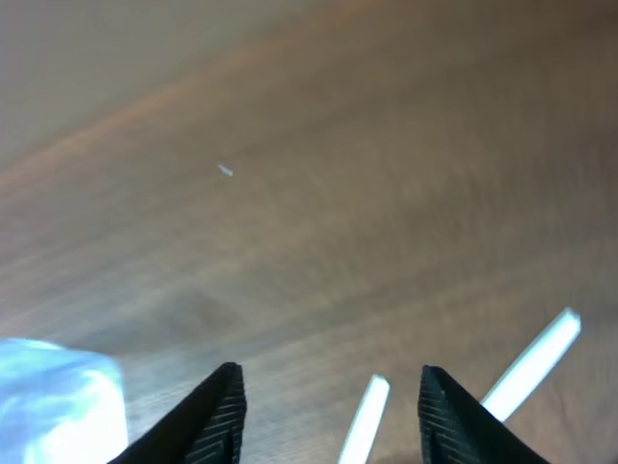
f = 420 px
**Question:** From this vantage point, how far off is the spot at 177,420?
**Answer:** Roughly 6.7 cm.

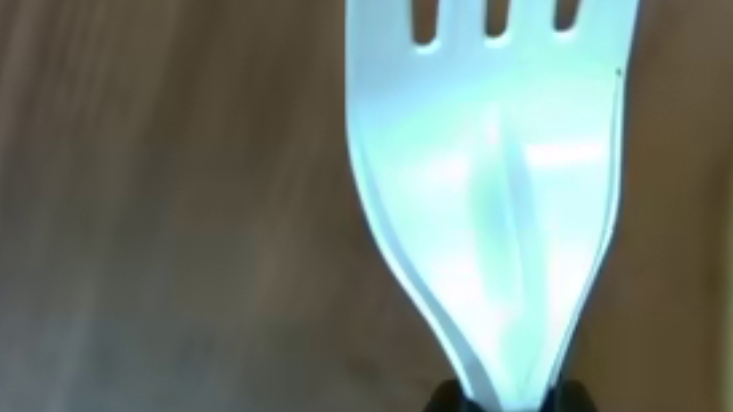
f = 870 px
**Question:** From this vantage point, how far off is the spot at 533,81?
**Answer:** Roughly 11.0 cm.

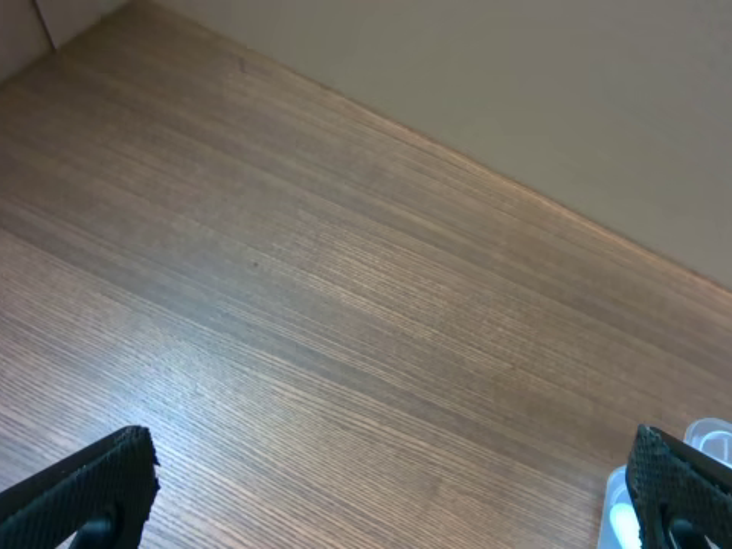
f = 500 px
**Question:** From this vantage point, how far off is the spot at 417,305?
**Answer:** Roughly 39.5 cm.

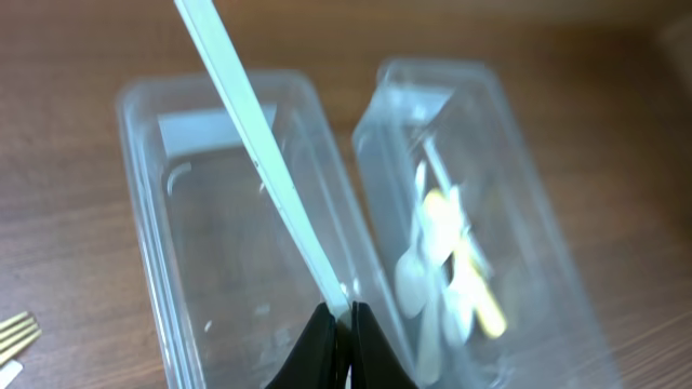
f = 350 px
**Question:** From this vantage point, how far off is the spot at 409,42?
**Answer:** Roughly 48.2 cm.

